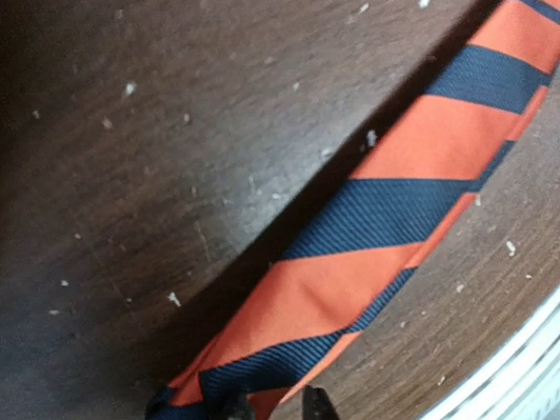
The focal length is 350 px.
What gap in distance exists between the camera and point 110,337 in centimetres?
8.7

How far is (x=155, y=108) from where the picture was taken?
79 millimetres

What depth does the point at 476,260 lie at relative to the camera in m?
0.122

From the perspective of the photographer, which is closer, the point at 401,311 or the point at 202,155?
the point at 202,155

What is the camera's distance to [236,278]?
0.094 m

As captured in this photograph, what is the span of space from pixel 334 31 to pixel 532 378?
21.8 centimetres

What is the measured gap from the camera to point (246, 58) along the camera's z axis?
3.26 inches

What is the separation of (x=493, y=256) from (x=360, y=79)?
9.0cm

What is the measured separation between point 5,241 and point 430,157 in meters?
0.121

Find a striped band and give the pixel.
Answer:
(391, 213)

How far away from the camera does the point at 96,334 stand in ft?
0.282

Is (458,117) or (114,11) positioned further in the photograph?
(458,117)

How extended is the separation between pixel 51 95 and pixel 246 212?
59 millimetres

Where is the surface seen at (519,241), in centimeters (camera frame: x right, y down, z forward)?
(10.3, 1.3, 12.8)

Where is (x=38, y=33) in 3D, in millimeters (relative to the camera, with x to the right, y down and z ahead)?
(-59, -44, 66)

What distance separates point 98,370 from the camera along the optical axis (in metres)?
0.088

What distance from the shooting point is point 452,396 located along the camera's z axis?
0.455 feet
